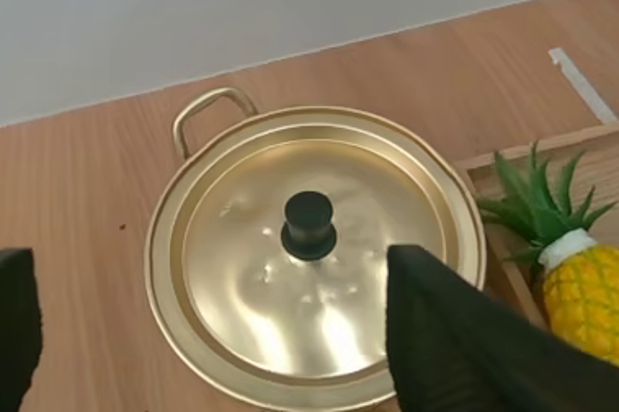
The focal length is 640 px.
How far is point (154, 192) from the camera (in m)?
0.424
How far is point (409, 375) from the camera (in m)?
0.105
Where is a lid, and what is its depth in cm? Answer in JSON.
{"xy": [276, 224], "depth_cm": 31.8}
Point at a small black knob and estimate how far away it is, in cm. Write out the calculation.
Pixel: (309, 234)
Edge pixels: (308, 192), (308, 260)
Apparent size = 260 - 192 = 68 px
Physical size ≈ 3.3 cm
Depth = focal length * physical size / apparent size = 640 * 3.3 / 68 = 31.1 cm
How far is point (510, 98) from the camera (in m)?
0.463
